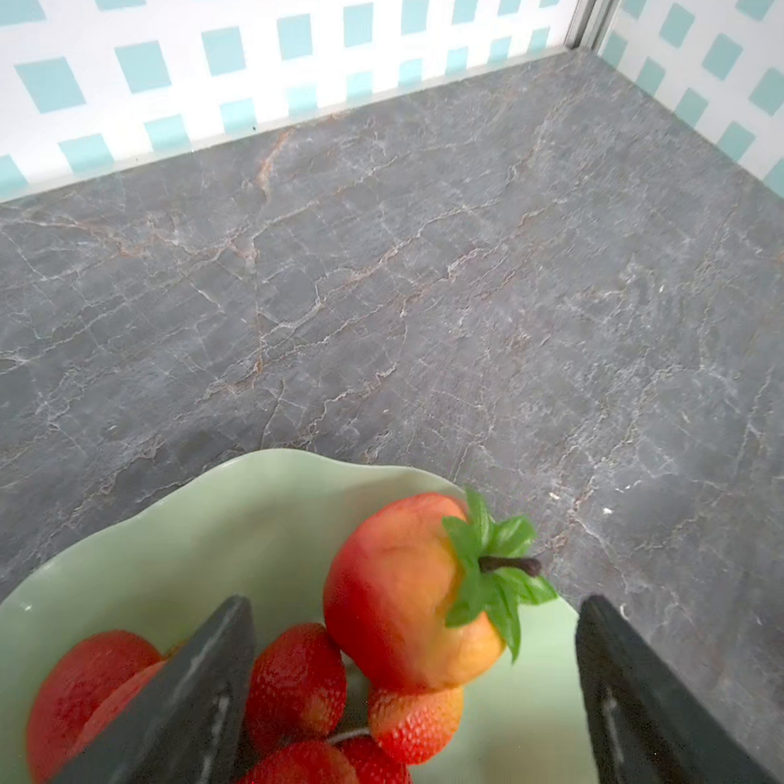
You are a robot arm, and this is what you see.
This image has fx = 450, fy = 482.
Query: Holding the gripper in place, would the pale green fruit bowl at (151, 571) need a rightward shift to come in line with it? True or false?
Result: True.
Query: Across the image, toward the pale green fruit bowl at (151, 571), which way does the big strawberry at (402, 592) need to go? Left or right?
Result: left
